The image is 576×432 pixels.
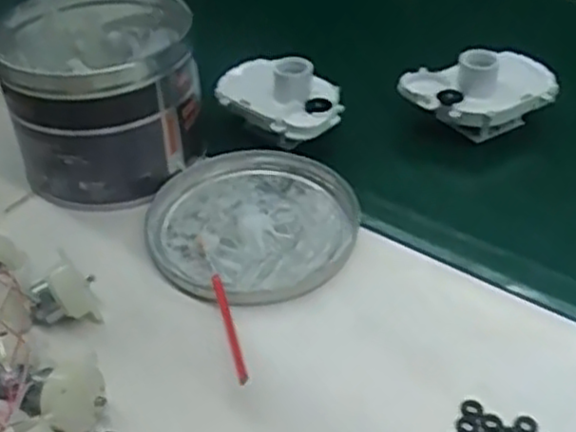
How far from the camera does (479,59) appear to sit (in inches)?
20.49

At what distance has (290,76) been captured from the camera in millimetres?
511

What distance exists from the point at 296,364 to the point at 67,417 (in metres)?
0.114

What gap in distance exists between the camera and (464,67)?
523 mm

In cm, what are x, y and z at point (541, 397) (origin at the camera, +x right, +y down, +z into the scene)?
(12.3, 8.8, 36.5)

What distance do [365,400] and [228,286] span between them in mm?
103

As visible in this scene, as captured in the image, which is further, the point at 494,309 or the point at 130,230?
the point at 130,230

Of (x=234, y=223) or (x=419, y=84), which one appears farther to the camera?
(x=419, y=84)

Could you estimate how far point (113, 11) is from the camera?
51.7cm

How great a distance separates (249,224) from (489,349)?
0.528 feet

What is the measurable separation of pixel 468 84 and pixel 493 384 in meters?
0.234

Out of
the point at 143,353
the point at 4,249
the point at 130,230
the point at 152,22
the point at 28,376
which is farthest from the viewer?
the point at 152,22

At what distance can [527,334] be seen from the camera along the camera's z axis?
0.393 m

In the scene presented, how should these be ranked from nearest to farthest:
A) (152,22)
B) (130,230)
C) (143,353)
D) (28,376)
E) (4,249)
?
(28,376) < (143,353) < (4,249) < (130,230) < (152,22)

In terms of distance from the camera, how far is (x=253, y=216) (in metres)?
0.467

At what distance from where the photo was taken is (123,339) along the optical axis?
39.8 centimetres

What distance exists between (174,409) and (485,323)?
17.1 cm

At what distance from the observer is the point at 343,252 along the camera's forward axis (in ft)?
1.458

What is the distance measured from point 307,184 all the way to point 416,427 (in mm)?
194

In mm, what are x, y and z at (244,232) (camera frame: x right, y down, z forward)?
(-27, 10, 458)

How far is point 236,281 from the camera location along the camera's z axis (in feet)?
1.404

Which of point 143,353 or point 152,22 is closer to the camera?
point 143,353

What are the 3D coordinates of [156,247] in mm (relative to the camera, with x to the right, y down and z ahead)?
(-81, 19, 453)
